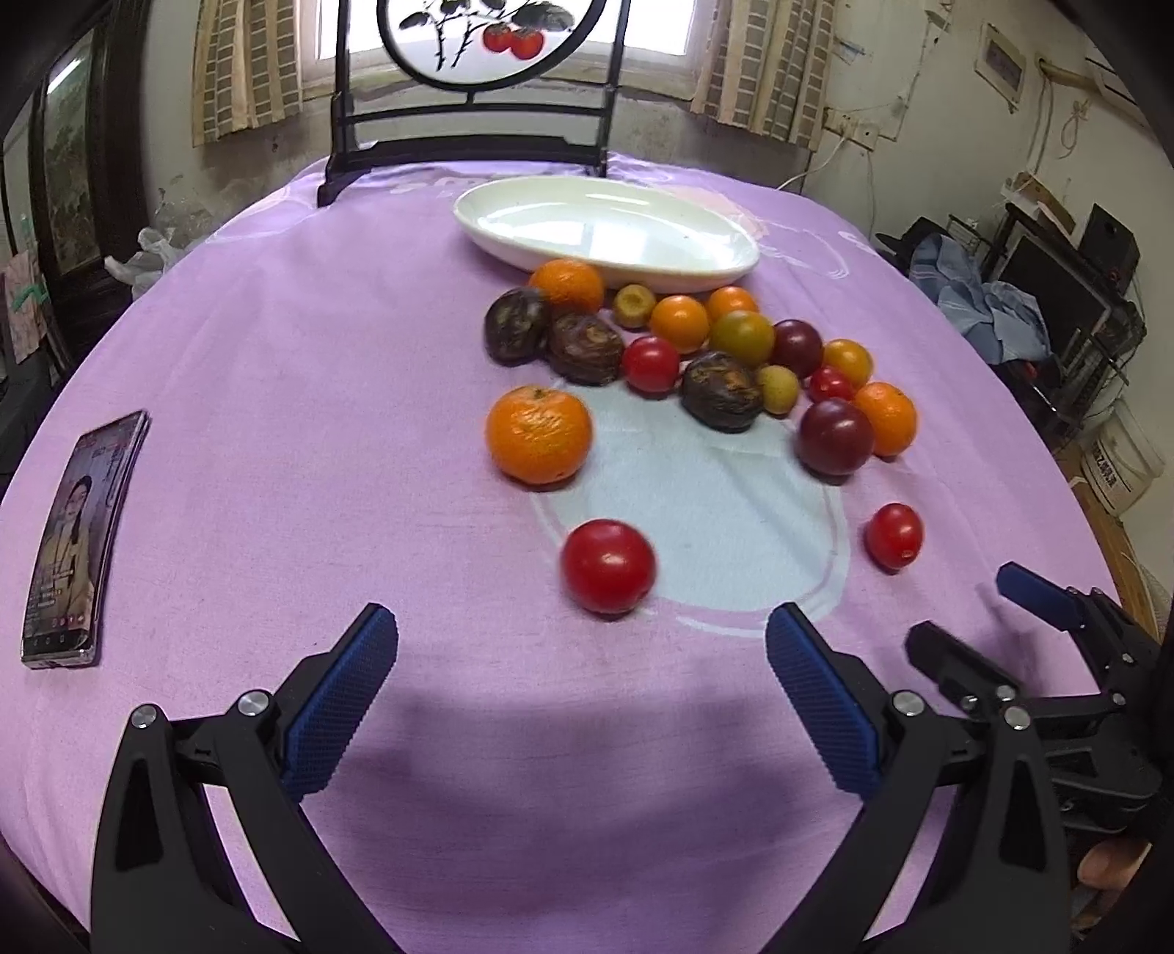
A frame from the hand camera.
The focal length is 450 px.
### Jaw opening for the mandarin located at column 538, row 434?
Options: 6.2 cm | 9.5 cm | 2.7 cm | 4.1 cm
4.1 cm

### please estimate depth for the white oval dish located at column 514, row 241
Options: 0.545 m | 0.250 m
0.250 m

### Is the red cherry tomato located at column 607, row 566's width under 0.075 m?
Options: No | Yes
Yes

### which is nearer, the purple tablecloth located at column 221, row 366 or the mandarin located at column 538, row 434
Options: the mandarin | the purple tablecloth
the mandarin

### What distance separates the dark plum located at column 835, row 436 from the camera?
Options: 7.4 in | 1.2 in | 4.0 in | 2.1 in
7.4 in

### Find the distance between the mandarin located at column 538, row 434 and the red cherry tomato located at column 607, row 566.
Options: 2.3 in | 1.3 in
2.3 in

